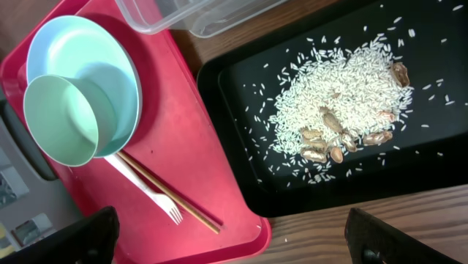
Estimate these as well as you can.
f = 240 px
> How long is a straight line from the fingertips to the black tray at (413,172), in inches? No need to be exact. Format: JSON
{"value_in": 10}
